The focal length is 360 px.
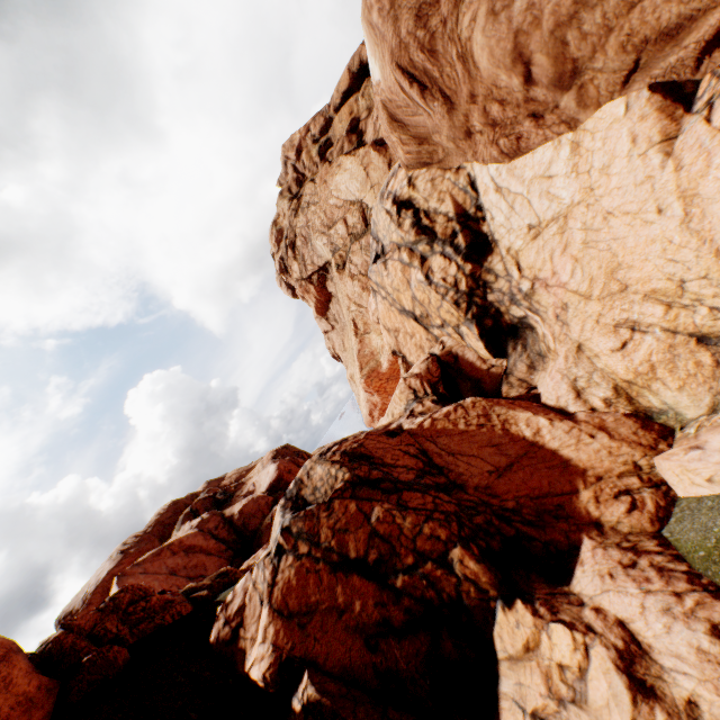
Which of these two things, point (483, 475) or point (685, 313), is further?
point (483, 475)

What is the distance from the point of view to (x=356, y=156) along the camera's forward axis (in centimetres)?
2681

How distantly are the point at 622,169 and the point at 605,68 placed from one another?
2.14 meters

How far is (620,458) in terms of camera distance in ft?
23.5

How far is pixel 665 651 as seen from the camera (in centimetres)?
424

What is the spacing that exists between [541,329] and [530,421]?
3.16 meters

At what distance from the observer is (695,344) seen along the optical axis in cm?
677

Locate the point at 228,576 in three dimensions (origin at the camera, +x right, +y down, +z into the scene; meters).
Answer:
(-4.24, 7.00, 11.64)

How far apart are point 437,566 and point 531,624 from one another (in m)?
1.79

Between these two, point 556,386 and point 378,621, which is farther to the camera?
point 556,386

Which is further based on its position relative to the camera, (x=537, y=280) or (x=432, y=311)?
(x=432, y=311)

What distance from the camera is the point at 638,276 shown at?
25.5ft

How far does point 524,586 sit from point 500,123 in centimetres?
1139

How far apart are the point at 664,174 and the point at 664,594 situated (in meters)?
7.38

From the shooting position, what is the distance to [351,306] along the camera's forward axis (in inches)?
1095

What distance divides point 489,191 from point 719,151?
20.2 feet

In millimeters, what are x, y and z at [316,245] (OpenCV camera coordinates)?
(-3812, -10051, 31688)

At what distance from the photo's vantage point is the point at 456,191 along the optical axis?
13.0 metres

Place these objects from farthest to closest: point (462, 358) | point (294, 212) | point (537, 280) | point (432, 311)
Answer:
point (294, 212), point (432, 311), point (462, 358), point (537, 280)

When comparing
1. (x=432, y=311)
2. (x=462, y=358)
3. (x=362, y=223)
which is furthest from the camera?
(x=362, y=223)

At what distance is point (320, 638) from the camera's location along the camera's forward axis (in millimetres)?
6957

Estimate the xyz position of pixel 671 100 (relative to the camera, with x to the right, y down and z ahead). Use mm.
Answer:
(6298, -5250, 7289)

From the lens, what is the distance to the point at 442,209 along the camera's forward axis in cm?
1329
